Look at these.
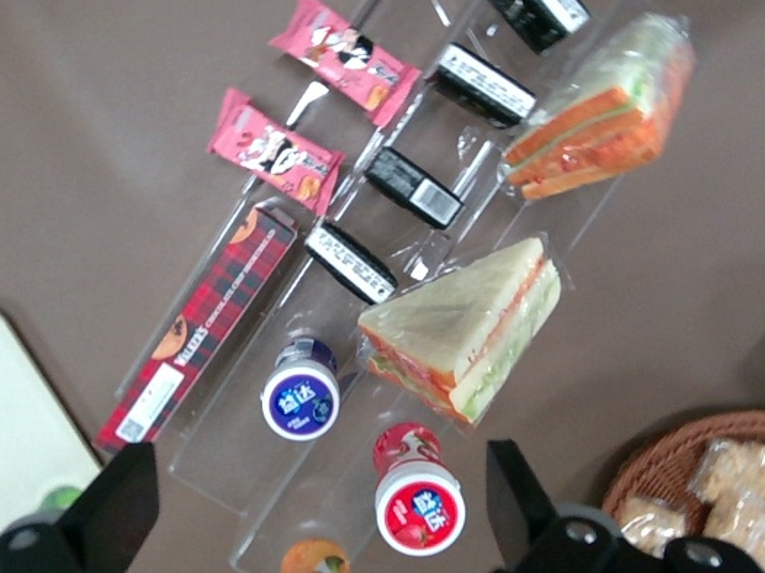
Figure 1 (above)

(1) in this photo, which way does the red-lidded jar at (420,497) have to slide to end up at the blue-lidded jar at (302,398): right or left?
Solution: left
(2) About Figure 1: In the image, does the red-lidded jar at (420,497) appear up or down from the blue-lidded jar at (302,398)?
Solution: down
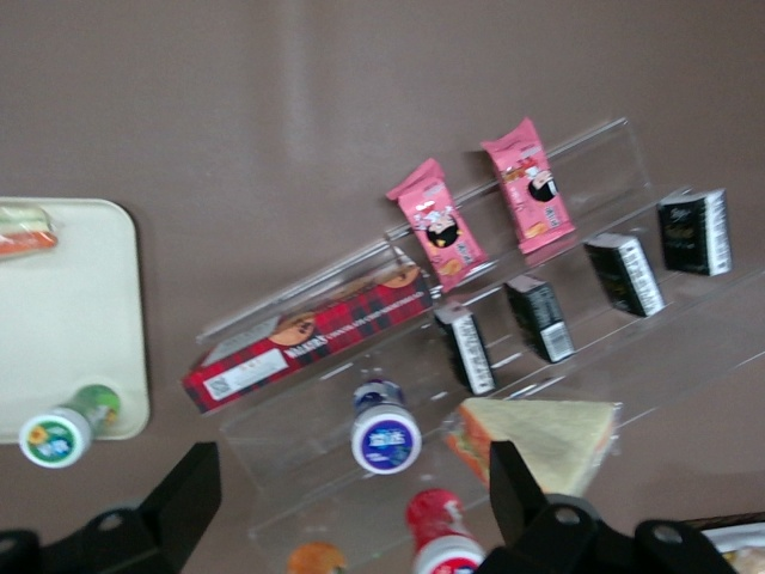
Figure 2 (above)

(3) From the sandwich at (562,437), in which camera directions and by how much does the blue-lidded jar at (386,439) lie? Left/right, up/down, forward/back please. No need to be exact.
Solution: left: 13 cm, then down: 1 cm, then forward: 2 cm
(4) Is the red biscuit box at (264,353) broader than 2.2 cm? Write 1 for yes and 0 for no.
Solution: 1
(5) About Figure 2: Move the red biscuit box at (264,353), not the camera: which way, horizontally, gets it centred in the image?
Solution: right
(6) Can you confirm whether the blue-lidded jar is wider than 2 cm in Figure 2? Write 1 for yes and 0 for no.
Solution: 1
